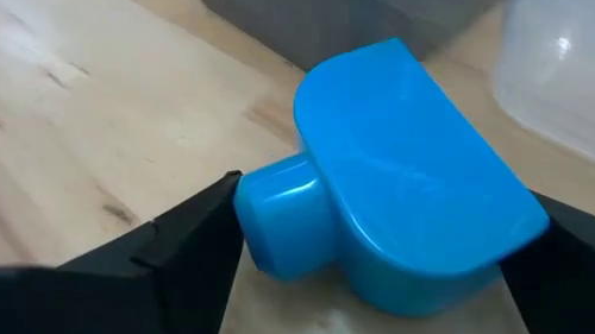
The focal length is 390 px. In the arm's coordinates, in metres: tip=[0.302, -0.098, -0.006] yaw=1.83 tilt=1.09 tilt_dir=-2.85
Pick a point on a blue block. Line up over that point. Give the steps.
Blue block: pixel (396, 177)
Where the gripper would land: (368, 191)
Offset right in the image: about 0.005 m
Offset up in the image: about -0.013 m, ignoring height (the point only appears above the landing spot because of the viewpoint)
Image right, in the arm's axes = (cos(yaw), sin(yaw)) = (cos(1.83), sin(1.83)) = (-0.256, 0.967)
Image up, in the arm's axes = (-sin(yaw), cos(yaw)) = (-0.967, -0.256)
Move = offset right * image right + offset up * image up = 0.005 * (-0.256, 0.967) + (-0.013) * (-0.967, -0.256) = (0.011, 0.008) m
New position = tip + move = (0.302, -0.098) + (0.011, 0.008) = (0.313, -0.090) m
Distance to move = sqrt(0.011^2 + 0.008^2) = 0.014 m
Already lined up (within 0.02 m)? 0.014 < 0.02, so yes
